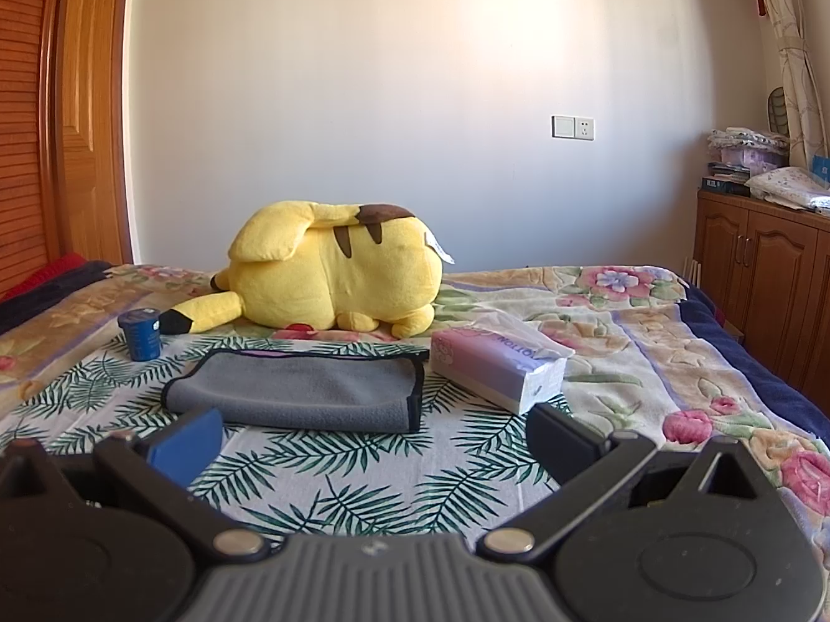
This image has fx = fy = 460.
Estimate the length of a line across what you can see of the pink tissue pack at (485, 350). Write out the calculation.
Real span: about 16.5 cm
Opposite edges: (444, 329), (561, 390)
Apparent span = sqrt((561 - 444)^2 + (390 - 329)^2) = 132 px
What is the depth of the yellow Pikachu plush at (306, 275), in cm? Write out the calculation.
Real span: about 21.4 cm
Opposite edges: (305, 323), (308, 202)
Apparent span = sqrt((308 - 305)^2 + (323 - 202)^2) = 121 px
Distance = focal length * real span / apparent span = 460 * 21.4 / 121 = 81.4 cm
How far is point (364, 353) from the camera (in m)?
0.66
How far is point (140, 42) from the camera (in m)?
1.68
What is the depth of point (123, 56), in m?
1.67
